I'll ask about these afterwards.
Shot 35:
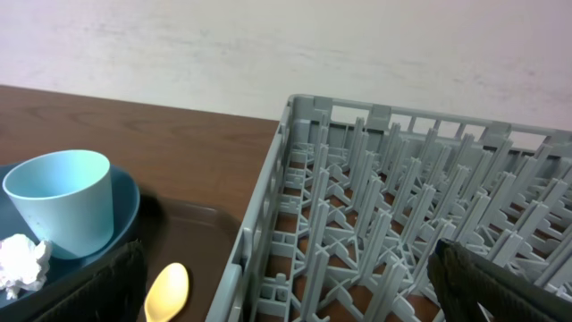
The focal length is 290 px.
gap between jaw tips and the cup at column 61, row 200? I estimate 21.7 cm.
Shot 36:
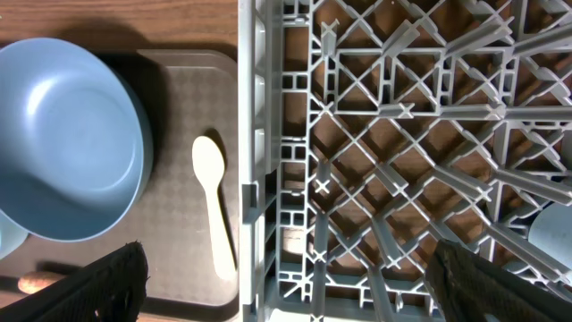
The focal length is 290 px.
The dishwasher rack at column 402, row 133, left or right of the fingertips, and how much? 10.7 cm right to line up with the dishwasher rack at column 402, row 133.
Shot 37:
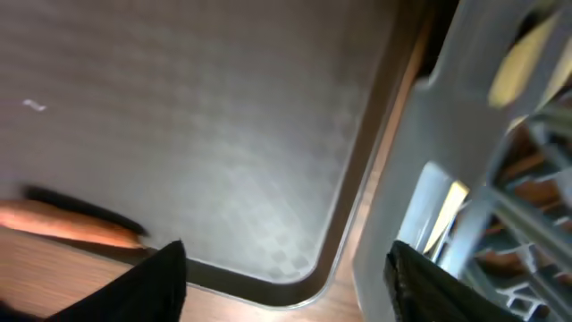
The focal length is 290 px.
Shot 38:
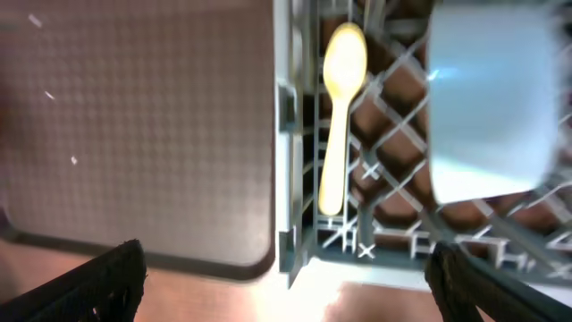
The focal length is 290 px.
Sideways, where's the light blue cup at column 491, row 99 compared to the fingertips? About 9.3 cm right, I think.
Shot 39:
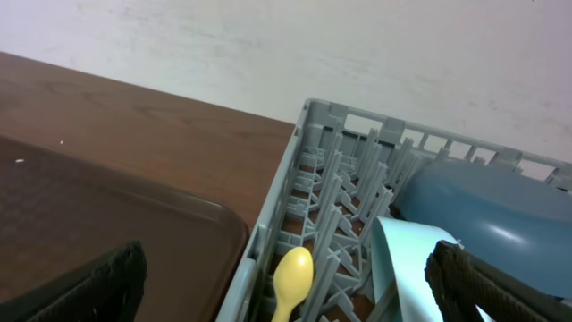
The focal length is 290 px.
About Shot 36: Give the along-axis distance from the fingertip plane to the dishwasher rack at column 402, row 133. 17.7 cm or so.
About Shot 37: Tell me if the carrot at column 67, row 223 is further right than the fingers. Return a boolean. false
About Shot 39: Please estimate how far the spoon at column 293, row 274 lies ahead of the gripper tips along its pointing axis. Estimated 10.9 cm.
